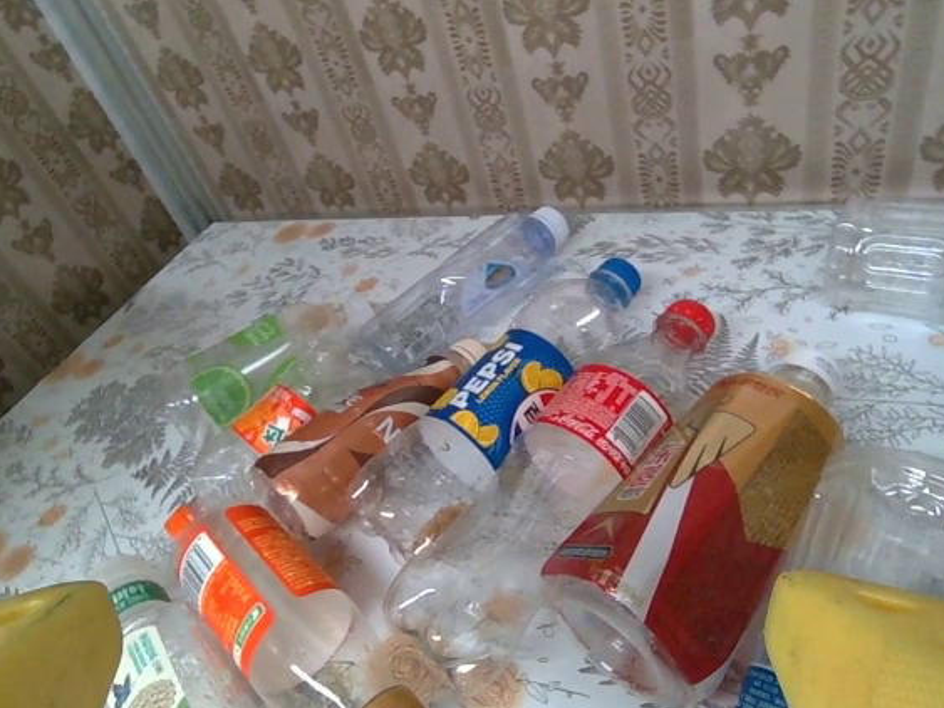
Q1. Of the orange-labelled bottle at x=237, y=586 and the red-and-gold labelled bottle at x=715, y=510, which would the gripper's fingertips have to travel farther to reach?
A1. The orange-labelled bottle.

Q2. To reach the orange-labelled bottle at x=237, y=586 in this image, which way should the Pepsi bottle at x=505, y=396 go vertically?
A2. Down.

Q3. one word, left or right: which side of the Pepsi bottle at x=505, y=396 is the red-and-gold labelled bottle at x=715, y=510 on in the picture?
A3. Right.

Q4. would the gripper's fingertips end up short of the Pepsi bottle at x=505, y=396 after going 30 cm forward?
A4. No.

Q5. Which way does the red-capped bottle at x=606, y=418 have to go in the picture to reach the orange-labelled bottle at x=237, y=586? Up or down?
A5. Down.

